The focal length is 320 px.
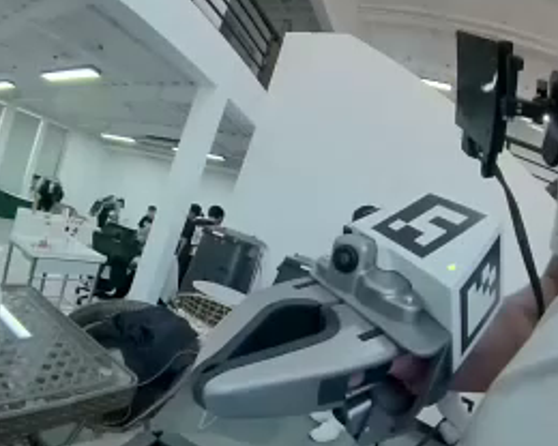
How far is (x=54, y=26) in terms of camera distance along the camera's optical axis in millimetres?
2687

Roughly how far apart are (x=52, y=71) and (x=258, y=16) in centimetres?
264.0

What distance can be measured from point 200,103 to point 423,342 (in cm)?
339.8

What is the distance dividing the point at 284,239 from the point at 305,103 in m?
1.587

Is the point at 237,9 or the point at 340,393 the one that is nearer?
the point at 340,393

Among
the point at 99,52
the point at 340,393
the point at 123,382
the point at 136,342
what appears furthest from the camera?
the point at 99,52

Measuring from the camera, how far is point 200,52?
280.6 centimetres

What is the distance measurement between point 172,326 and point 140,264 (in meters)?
2.219

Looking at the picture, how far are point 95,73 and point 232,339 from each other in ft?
13.081

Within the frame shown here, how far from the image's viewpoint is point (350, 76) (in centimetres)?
381.5

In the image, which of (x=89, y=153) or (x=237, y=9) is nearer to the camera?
(x=237, y=9)

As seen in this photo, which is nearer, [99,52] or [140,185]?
[99,52]

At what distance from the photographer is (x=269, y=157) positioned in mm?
3899

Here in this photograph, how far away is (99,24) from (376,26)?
5.546 metres

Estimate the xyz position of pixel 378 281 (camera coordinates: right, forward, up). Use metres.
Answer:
(0.062, 0.207, -0.034)

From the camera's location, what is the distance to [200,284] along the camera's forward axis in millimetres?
2105

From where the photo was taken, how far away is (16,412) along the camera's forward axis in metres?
0.382

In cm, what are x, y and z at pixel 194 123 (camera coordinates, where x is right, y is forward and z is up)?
(-79.6, 319.7, 102.2)

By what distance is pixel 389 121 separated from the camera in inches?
142.30

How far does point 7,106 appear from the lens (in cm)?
452.9

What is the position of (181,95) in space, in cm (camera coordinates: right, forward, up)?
(-112.0, 390.4, 163.2)

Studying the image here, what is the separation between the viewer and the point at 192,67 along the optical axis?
2.865m

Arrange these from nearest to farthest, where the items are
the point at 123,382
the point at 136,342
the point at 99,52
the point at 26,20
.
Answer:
the point at 123,382, the point at 136,342, the point at 26,20, the point at 99,52
